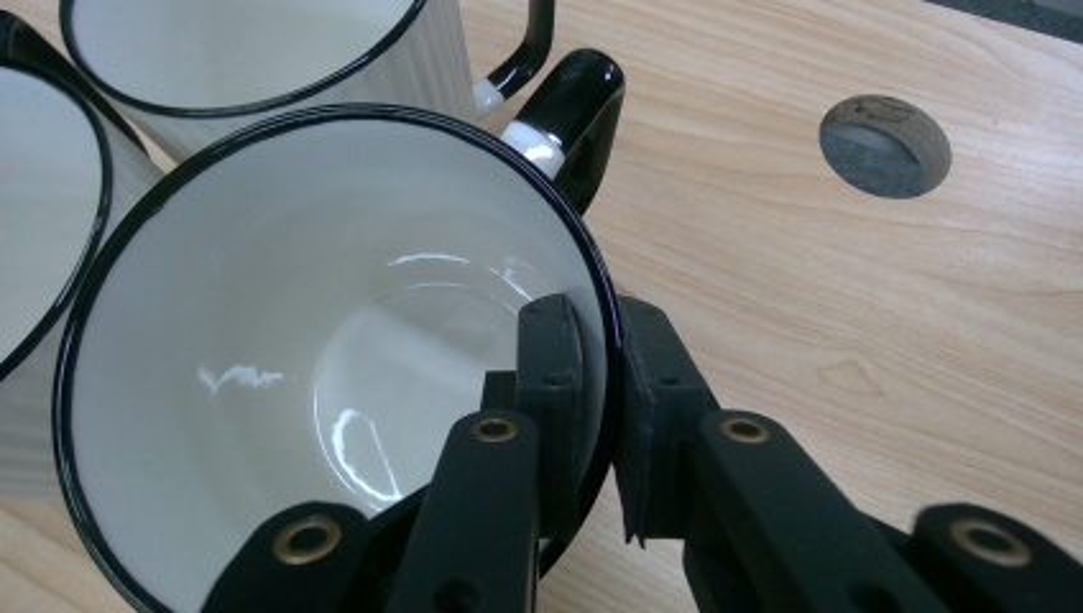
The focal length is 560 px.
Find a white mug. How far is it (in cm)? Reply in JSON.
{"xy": [318, 274], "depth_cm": 12.0}
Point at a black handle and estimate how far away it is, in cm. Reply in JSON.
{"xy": [570, 111], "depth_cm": 12.7}
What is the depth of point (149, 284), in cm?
8.6
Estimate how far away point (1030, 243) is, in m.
0.20
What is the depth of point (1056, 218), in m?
0.20
